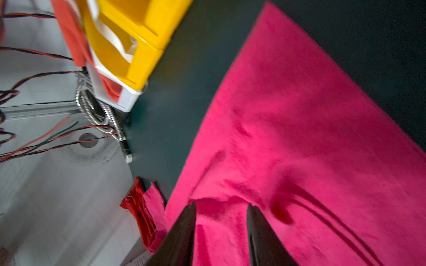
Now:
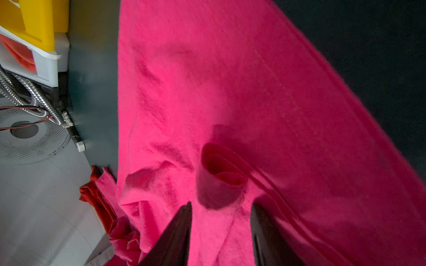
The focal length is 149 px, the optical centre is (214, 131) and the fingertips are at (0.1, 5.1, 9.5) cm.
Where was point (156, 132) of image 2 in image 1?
[236, 173]
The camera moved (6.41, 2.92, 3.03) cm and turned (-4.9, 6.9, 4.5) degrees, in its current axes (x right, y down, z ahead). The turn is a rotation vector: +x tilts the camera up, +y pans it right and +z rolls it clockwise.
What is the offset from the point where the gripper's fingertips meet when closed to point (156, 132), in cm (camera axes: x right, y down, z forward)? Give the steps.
Same point in image 1: (236, 173)
Lens distortion: small
Without the rotation = (236, 173) rotated by (4.9, -6.9, -4.5) degrees = (220, 158)
Shift in x = 220 − 156 = 64 px
Pixels from centre = 220 − 214 = 6 px
Depth = (focal length × move right − pixels from centre × move ahead) ÷ shift = (149 × 6.41 − 6 × 3.03) ÷ 64 = (955.09 − 18.18) ÷ 64 = 936.91 ÷ 64 = 14.6 cm
Right of the camera = (x − centre x) × depth ÷ focal length = (156 − 214) × 14.6 ÷ 149 = -5.7 cm
Down from the camera = (y − centre y) × depth ÷ focal length = (132 − 131) × 14.6 ÷ 149 = 0.1 cm
From the fingertips = (right, down, depth) − fingertips = (-5.7, 0.1, 14.6) − (0.1, 5.1, 9.5) = (-5.8, -5.0, 5.1) cm
Is that point where the fingertips would close? no
